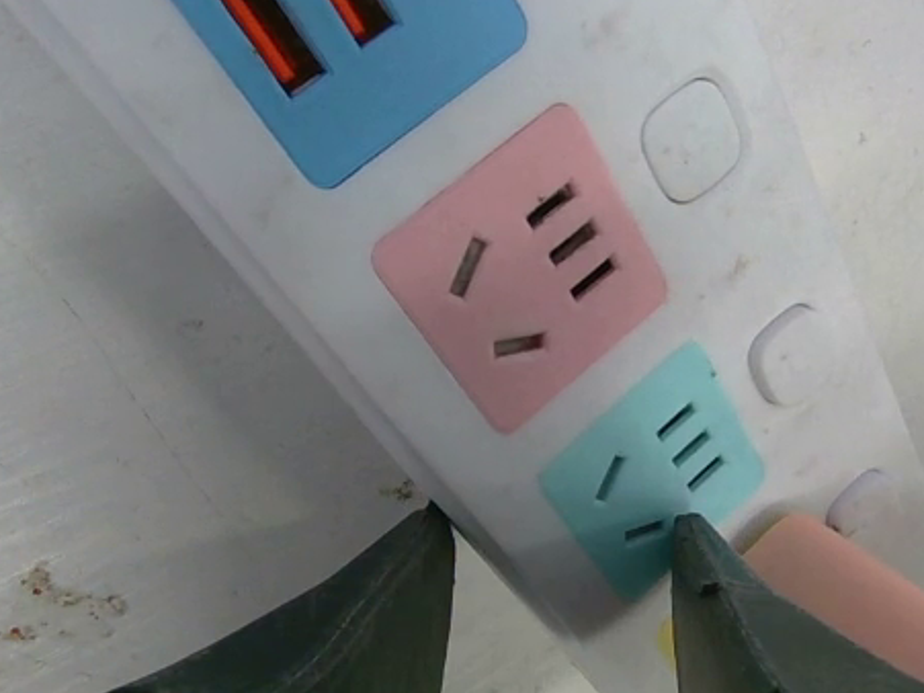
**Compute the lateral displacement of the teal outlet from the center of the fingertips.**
Around 16 millimetres to the right.

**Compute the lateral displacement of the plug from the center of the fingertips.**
Around 48 millimetres to the right.

